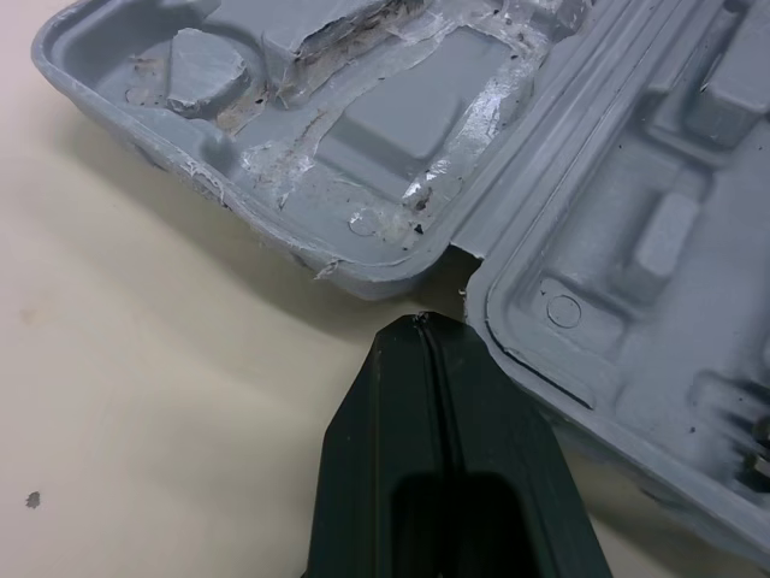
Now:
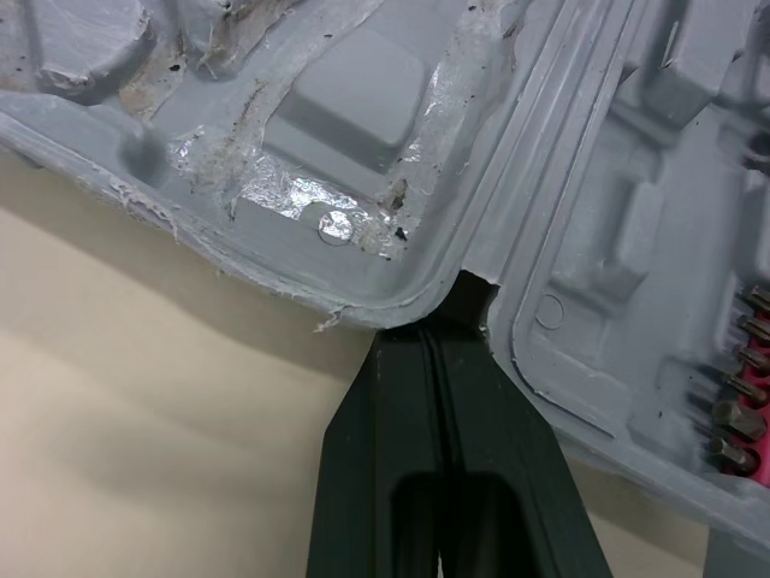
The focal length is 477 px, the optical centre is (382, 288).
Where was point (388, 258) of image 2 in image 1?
moved
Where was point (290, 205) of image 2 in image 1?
moved
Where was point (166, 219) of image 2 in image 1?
moved
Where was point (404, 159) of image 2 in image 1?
moved
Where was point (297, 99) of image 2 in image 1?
moved
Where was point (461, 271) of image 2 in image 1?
moved
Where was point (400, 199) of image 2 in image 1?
moved
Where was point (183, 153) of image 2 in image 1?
moved
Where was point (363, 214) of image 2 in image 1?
moved
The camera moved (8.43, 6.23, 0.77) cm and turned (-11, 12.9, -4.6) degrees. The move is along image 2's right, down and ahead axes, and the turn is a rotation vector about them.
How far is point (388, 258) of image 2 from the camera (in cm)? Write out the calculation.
In image 1: it moved, so can't triangulate
Estimated depth ≈ 9.4 cm
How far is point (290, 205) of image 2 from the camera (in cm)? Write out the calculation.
In image 1: it moved, so can't triangulate
Estimated depth ≈ 9.5 cm
